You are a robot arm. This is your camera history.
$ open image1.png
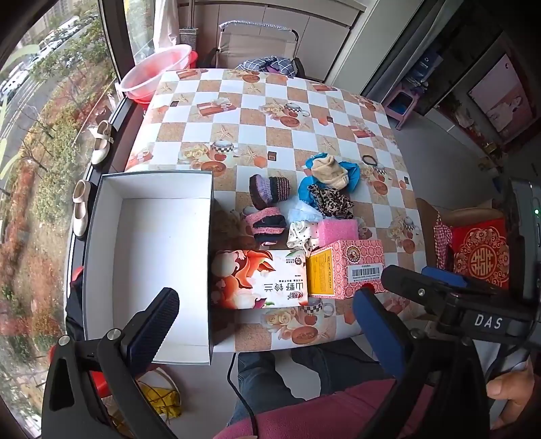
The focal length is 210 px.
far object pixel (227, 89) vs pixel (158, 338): pixel (227, 89)
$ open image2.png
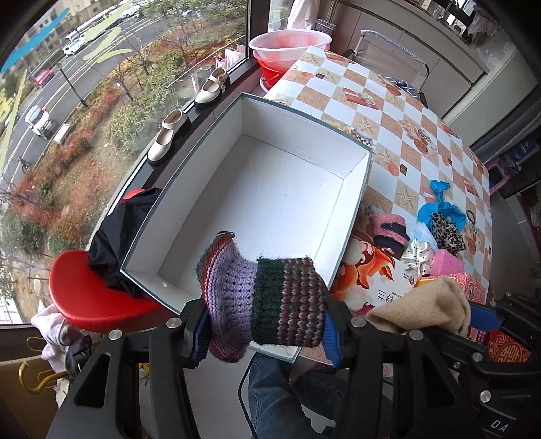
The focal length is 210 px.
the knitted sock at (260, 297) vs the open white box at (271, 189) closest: knitted sock
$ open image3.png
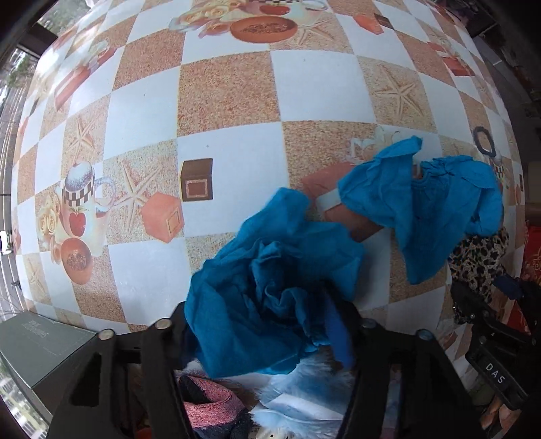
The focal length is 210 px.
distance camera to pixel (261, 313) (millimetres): 84
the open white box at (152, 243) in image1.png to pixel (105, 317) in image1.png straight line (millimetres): 170
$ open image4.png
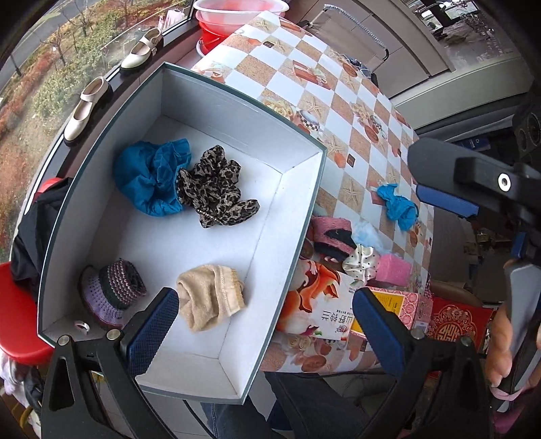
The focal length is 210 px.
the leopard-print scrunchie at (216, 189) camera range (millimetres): 229
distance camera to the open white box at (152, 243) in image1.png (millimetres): 345
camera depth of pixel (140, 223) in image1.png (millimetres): 350
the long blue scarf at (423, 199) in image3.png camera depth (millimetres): 92
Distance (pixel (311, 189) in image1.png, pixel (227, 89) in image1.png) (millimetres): 389
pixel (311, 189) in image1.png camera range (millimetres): 375
